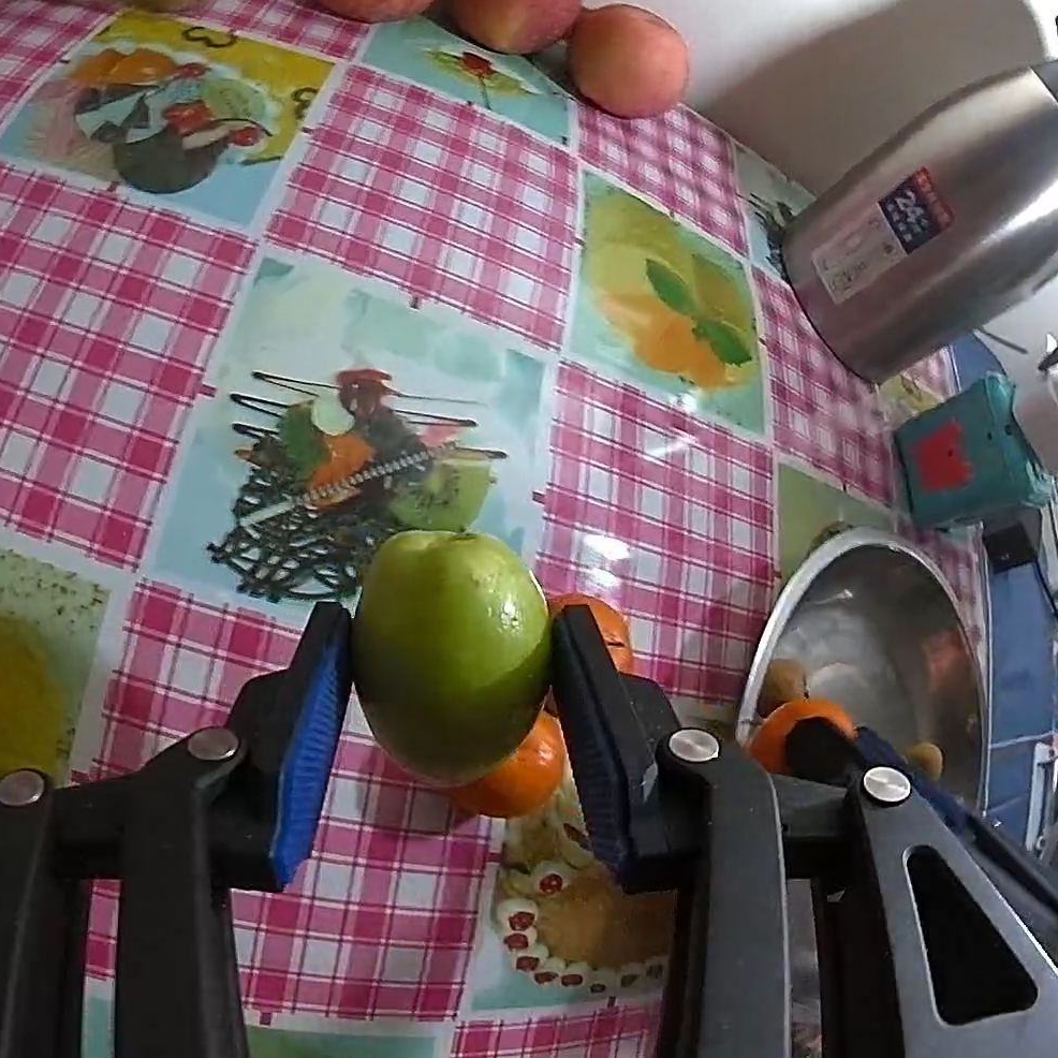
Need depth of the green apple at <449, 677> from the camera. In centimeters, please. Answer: 10.2 centimeters
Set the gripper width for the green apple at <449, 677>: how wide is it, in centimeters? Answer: 3.4 centimeters
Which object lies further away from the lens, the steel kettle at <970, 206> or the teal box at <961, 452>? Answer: The teal box
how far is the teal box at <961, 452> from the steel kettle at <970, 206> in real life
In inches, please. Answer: 5.7 inches
